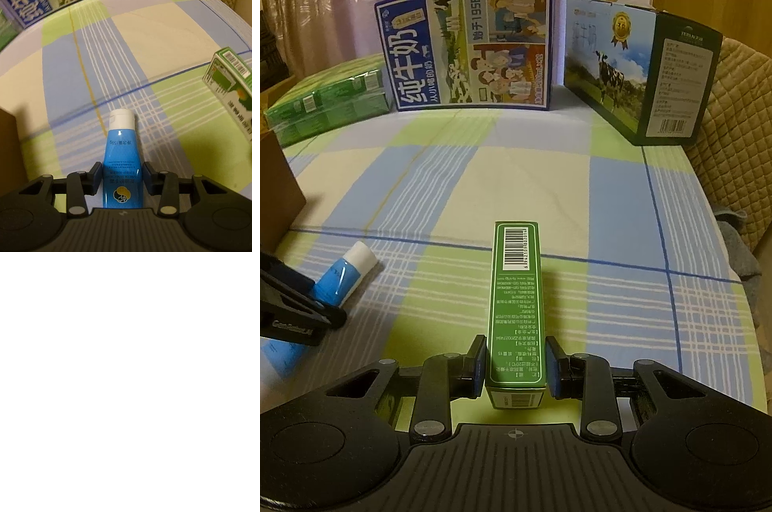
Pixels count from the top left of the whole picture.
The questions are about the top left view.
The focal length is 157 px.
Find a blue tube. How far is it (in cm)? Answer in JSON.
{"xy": [122, 162], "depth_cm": 14.3}
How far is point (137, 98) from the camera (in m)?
0.19
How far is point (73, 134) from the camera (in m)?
0.19
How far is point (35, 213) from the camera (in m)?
0.05
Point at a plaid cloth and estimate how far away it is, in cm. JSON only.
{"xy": [93, 64], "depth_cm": 21.6}
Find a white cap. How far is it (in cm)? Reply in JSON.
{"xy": [121, 119], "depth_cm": 16.0}
